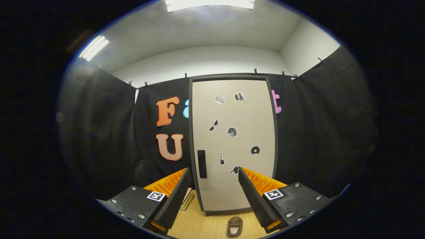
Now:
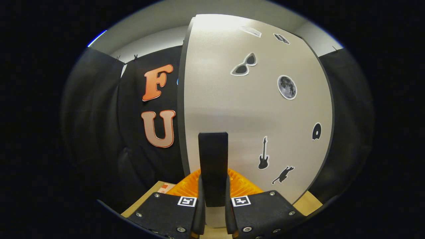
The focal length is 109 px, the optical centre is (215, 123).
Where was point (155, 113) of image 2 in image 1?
[168, 136]
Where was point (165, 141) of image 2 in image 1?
[175, 155]
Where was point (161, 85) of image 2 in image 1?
[171, 115]
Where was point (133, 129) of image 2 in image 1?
[149, 146]
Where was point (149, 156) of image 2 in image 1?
[162, 167]
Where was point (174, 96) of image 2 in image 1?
[181, 123]
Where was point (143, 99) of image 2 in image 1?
[157, 124]
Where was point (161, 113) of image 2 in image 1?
[172, 136]
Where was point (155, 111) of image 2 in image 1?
[167, 134]
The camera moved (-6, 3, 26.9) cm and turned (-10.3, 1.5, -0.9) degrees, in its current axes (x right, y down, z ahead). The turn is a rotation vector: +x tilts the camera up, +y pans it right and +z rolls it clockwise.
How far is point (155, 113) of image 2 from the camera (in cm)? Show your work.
In image 1: (168, 136)
Lens distortion: too large to triangulate
Estimated depth ≈ 65.1 cm
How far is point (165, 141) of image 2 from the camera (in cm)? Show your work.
In image 1: (175, 155)
Lens distortion: too large to triangulate
Estimated depth ≈ 64.4 cm
